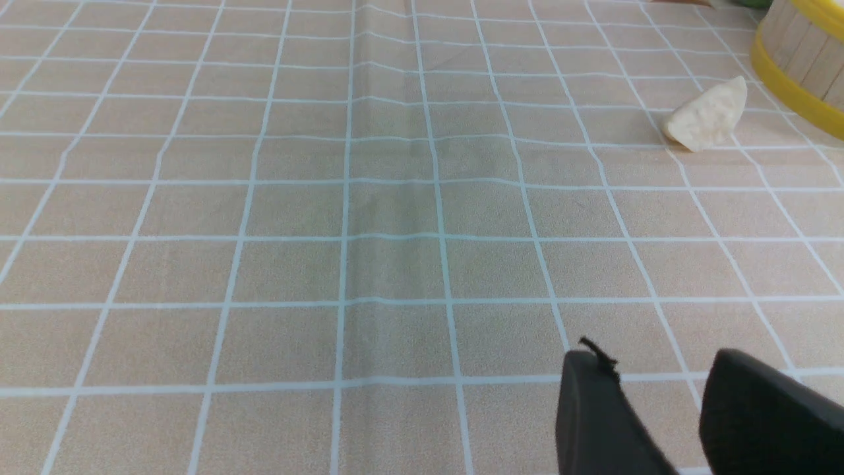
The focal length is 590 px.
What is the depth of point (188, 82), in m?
0.368
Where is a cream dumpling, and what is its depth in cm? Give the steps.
Location: (707, 117)
Edge pixels: (674, 140), (746, 97)
Span in pixels = √((746 − 674)² + (140 − 97)²) = 84 px
Actual span ≈ 5.4 cm
Distance from the camera = focal length × actual span / span in pixels = 590 × 5.4 / 84 = 37.9 cm
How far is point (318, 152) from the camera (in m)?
0.329
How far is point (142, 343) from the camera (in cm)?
23.7
